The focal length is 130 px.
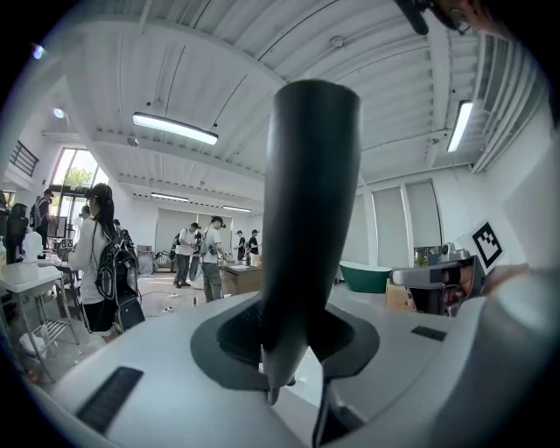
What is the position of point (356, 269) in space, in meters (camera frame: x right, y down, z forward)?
(1.651, 0.937, 2.703)

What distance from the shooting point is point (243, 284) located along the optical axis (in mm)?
2019

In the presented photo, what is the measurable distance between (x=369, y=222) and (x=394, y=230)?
676mm

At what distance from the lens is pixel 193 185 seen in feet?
11.857

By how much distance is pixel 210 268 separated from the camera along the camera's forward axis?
2.062 metres

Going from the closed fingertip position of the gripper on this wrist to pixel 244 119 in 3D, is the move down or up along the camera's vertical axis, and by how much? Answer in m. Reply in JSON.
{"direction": "up", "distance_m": 1.619}

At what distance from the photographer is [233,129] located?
5.769 feet

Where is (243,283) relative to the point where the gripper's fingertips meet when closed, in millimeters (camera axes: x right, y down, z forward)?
(-646, 853, 1919)

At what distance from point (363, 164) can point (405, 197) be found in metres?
1.393

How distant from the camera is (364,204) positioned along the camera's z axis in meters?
3.408

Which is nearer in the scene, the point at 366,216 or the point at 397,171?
the point at 397,171

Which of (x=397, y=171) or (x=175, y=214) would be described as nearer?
(x=397, y=171)

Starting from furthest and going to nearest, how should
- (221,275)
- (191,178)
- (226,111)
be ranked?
1. (191,178)
2. (221,275)
3. (226,111)

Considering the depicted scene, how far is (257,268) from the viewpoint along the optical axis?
2312 mm

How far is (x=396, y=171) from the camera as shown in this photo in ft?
8.363

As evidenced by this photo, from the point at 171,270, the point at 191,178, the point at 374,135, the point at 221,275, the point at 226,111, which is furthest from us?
the point at 171,270

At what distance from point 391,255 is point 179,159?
5.522 m

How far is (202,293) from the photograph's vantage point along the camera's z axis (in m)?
2.733

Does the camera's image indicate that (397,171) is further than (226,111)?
Yes

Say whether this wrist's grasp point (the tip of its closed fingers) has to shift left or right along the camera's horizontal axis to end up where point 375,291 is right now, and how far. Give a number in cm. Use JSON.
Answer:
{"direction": "right", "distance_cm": 207.0}

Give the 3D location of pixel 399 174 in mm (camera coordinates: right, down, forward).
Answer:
(2844, -1295, 2514)

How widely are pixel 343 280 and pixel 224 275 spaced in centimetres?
318.2

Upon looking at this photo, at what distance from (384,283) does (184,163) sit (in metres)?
5.239

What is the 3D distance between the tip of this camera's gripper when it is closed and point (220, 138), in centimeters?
263.0

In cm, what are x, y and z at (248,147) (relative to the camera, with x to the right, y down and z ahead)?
(-64.9, -149.3, 222.2)

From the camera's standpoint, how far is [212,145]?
6.742 feet

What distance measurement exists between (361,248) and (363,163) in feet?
7.262
